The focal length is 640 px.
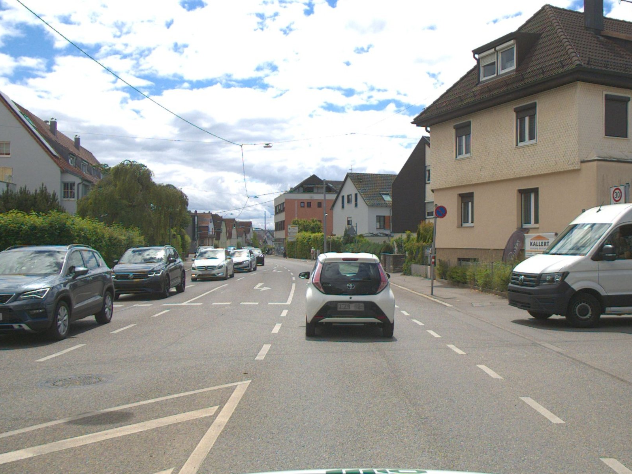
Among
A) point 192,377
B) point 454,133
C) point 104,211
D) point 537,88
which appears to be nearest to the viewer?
point 192,377

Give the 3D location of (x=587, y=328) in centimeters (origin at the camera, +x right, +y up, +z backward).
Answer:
(537, -173, -1241)

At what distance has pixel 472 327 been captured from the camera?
12.9 m

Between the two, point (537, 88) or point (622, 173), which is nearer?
point (622, 173)

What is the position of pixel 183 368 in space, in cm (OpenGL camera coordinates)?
(-163, -154, -795)

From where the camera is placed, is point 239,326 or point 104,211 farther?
point 104,211

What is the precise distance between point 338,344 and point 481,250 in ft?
55.4

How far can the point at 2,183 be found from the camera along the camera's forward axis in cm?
3976

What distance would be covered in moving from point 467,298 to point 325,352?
10972 mm

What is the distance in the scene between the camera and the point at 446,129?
27.9 metres

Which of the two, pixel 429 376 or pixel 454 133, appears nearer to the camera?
pixel 429 376

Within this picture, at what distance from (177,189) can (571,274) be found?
34.7 meters

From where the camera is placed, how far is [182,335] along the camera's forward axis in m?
11.2

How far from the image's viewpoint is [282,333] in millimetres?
11603

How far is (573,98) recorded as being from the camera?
20718 millimetres

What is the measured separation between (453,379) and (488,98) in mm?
18907

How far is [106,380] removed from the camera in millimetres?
7199

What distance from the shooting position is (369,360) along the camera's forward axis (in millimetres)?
8466

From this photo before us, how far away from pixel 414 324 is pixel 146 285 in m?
10.5

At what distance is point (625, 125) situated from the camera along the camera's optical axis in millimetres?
21556

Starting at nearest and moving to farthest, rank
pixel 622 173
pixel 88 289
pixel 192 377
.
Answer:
1. pixel 192 377
2. pixel 88 289
3. pixel 622 173

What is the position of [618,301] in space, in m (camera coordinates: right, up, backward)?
(6.20, -1.27, -12.82)

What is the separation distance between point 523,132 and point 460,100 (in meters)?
3.80
